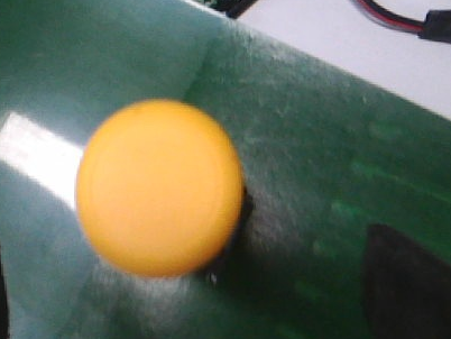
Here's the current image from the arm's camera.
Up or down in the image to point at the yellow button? up
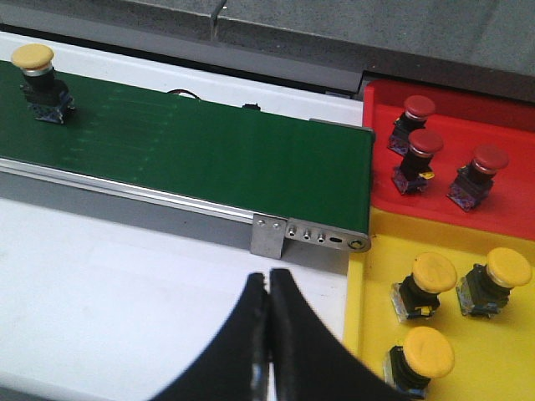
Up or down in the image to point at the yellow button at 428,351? down
